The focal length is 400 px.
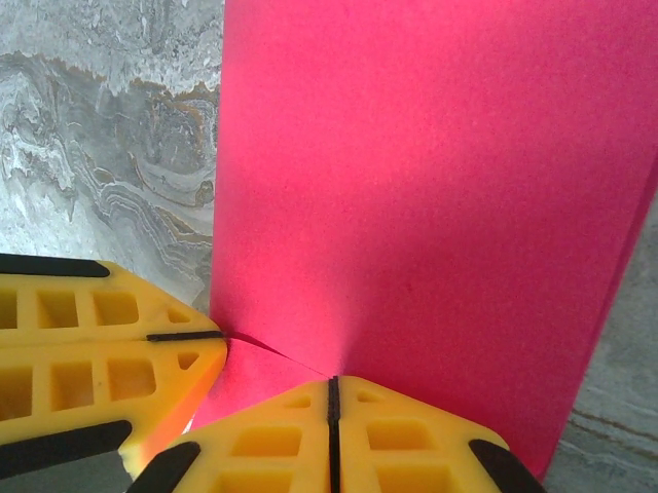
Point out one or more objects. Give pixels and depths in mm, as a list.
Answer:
- paper (432, 185): 74 mm

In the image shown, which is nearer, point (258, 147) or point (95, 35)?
point (258, 147)

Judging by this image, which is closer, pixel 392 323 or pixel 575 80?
pixel 575 80

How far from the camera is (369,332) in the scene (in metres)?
0.09

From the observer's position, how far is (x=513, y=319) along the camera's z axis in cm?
6.9

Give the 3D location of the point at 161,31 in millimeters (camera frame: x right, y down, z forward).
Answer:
(-51, -65, 120)

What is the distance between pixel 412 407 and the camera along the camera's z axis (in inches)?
2.93

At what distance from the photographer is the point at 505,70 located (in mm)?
64

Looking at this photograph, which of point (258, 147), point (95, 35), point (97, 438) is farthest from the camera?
point (95, 35)

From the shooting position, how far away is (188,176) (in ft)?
0.40

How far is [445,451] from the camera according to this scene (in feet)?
0.20

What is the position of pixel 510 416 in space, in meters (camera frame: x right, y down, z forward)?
(0.032, 0.031, 0.072)

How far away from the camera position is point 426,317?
7.9 centimetres

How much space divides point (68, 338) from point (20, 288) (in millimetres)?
17

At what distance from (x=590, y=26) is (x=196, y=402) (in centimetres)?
11.6

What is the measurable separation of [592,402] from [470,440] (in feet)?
0.07

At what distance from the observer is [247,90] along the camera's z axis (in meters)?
0.10

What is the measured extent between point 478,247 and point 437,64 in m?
0.03
